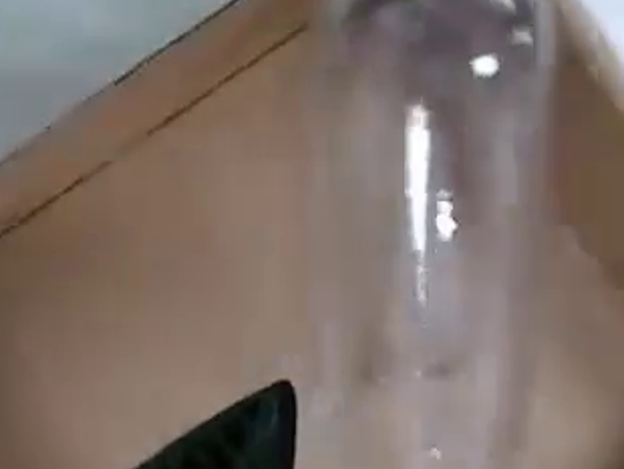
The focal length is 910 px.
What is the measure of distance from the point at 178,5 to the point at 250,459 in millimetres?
123

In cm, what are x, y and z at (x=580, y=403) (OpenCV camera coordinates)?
(6.3, 3.9, 20.6)

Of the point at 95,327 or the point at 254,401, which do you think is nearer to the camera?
the point at 254,401

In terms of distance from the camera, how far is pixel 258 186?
20.4 centimetres

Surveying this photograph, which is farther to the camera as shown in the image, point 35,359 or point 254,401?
point 35,359

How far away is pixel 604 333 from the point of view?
208 mm

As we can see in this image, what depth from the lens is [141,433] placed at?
19.9 cm

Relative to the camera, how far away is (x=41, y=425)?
0.20 metres

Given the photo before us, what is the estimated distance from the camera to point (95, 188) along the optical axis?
7.92 inches

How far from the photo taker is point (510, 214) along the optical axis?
0.21 metres

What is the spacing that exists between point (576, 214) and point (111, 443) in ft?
0.38

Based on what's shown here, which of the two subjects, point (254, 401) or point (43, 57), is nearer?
point (254, 401)

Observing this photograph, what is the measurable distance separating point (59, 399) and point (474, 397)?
0.09 metres

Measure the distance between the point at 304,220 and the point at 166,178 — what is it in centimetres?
3.2

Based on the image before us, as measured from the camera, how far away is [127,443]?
199 millimetres

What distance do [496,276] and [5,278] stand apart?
0.355 ft

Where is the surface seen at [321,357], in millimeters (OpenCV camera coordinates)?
(2, 28, 203)

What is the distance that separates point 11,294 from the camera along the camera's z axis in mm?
199

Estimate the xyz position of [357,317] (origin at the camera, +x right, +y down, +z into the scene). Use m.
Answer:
(0.010, 0.019, 0.204)

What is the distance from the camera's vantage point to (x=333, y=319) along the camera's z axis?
20.3 cm

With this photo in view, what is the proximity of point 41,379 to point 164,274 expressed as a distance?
1.37 inches
